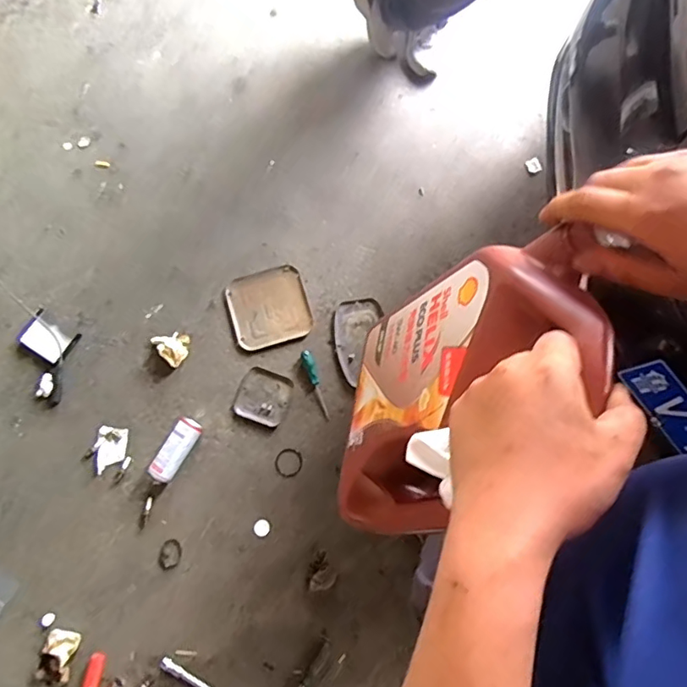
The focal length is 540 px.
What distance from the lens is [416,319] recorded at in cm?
50.9

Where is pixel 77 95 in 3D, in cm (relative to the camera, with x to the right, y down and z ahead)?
(-84.0, -78.4, 170.8)

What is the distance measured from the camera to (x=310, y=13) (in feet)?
5.699

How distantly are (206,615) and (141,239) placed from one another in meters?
1.018

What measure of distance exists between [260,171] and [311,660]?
4.421ft

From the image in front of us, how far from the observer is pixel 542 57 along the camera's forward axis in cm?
155.8

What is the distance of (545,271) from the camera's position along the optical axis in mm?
404

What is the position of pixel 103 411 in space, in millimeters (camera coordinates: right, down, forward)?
(-640, 182, 1443)

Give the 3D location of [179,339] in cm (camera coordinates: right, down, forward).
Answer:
(-44.5, -1.0, 146.8)

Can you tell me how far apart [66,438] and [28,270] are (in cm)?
50.4

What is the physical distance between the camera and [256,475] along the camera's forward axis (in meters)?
1.405

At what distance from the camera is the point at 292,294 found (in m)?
1.506

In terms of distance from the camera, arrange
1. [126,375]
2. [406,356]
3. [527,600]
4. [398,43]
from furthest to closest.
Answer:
1. [398,43]
2. [126,375]
3. [406,356]
4. [527,600]

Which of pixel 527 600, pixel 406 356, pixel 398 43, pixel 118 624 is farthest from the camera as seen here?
pixel 398 43

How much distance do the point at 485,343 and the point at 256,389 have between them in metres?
1.102

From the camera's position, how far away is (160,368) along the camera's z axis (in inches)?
57.07

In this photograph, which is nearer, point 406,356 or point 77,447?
point 406,356

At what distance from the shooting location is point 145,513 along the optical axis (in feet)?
4.534

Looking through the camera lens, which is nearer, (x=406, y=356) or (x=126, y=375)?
(x=406, y=356)

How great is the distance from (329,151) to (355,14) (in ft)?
1.426

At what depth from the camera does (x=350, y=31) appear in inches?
66.51

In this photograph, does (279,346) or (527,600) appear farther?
(279,346)

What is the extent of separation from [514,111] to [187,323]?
1.133 metres
